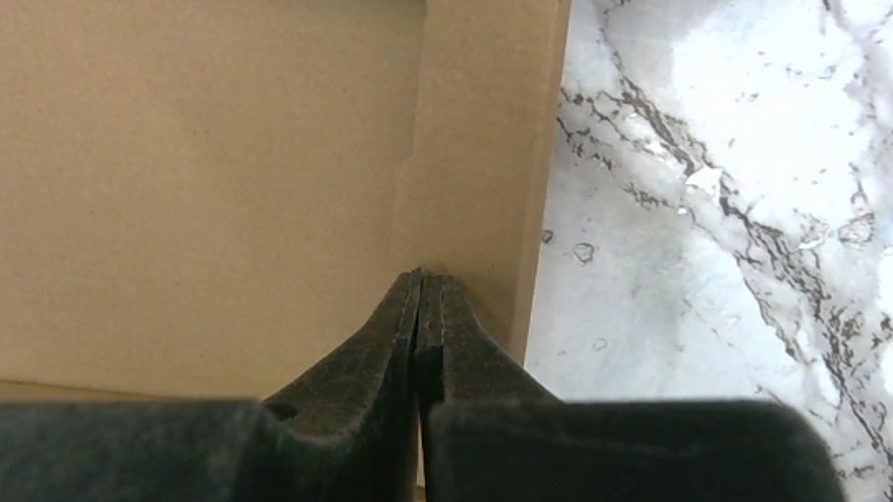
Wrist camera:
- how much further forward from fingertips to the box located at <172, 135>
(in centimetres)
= 4.2
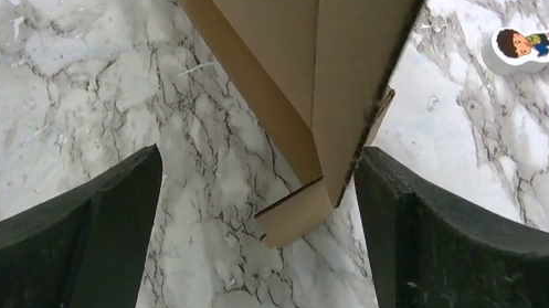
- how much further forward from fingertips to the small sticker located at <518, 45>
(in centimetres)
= 13.2
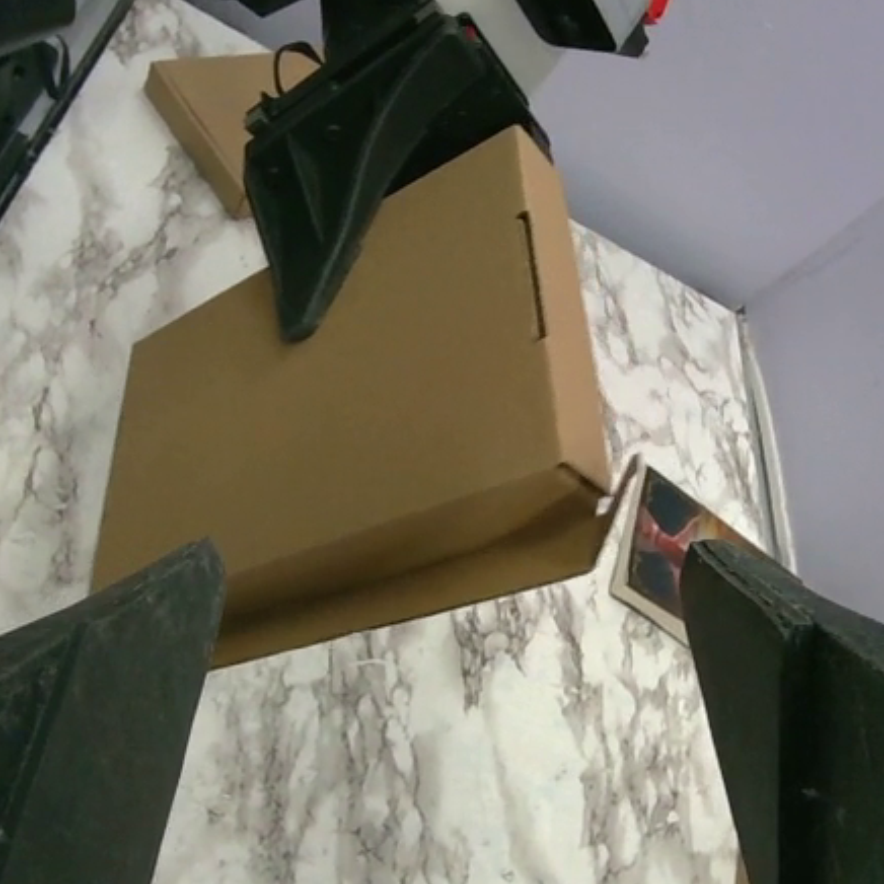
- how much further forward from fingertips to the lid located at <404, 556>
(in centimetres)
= 5.0
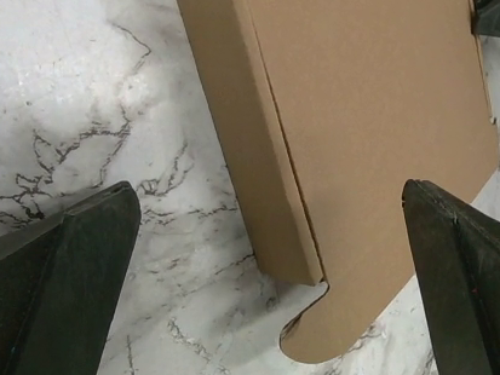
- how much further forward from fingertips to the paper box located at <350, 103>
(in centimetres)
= 5.3
